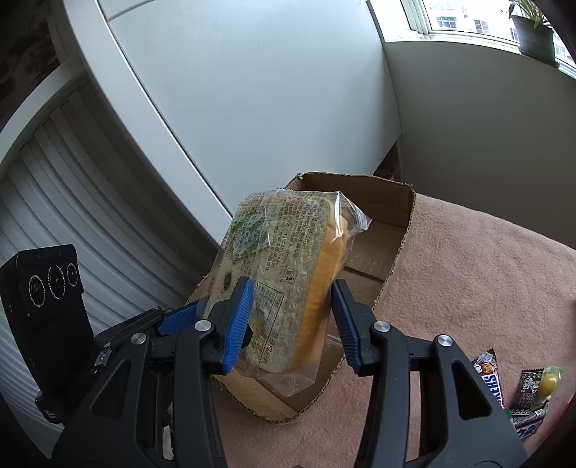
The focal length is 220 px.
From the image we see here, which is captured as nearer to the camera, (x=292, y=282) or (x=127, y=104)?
(x=292, y=282)

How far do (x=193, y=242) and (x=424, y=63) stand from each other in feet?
2.434

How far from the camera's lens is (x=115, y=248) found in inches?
11.68

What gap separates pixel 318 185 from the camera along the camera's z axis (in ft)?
1.000

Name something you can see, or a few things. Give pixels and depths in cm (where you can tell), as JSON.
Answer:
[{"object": "pink blanket", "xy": [468, 274], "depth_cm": 17.8}, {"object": "small snacks", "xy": [518, 392]}]

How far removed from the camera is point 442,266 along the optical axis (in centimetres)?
20.0

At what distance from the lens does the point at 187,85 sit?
7.78 inches

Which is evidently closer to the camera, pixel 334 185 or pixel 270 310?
pixel 270 310

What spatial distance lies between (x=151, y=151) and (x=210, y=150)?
7.6 cm

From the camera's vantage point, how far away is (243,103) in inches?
10.11

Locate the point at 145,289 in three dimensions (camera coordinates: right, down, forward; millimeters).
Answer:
(-280, 121, 354)

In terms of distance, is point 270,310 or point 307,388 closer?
point 270,310

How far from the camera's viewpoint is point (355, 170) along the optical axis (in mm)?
493

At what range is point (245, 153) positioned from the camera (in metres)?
0.285

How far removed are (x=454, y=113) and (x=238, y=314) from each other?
0.721 metres

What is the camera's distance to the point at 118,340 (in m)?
0.110

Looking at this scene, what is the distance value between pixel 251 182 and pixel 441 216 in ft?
0.864

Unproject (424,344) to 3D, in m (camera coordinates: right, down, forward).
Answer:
(0.051, 0.044, 0.063)
